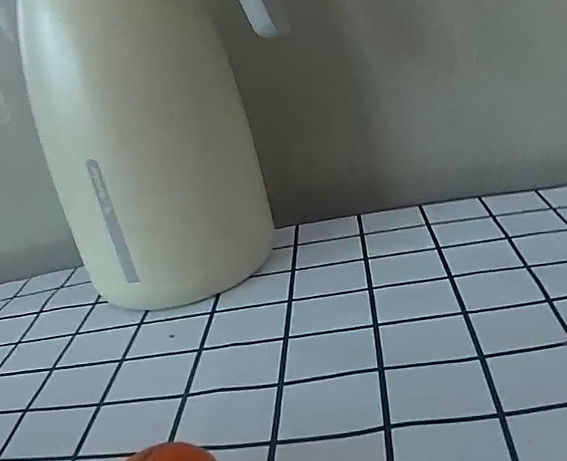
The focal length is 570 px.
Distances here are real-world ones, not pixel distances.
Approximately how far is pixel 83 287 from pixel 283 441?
26.0cm

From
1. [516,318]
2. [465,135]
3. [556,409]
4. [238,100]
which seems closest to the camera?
[556,409]

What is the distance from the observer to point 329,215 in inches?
18.71

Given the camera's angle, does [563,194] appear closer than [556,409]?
No

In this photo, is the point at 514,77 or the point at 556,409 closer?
the point at 556,409

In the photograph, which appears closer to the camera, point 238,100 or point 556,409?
point 556,409

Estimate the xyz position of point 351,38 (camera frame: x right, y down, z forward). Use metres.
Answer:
(0.054, -0.148, 0.426)

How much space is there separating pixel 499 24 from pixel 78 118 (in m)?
0.314

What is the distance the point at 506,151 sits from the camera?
0.443m

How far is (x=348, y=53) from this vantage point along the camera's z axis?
43.0 centimetres

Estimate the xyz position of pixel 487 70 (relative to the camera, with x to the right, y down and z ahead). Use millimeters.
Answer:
(160, -130, 424)

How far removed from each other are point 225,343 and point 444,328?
116mm

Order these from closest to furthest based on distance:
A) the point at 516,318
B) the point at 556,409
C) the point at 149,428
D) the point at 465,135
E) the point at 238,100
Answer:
the point at 556,409, the point at 149,428, the point at 516,318, the point at 238,100, the point at 465,135

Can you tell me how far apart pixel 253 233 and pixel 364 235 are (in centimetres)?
8.1

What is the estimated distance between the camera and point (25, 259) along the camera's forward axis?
1.674ft

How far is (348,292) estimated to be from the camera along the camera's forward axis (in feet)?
1.094

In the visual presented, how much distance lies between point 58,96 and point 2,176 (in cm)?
20.4

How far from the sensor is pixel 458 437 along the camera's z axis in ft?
0.679

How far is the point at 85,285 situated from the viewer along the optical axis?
42.8cm

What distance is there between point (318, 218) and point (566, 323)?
24.9cm

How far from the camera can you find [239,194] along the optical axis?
0.362 m

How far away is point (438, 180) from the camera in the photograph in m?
0.458

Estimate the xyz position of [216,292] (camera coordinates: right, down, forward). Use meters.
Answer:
(-0.042, 0.039, 0.361)
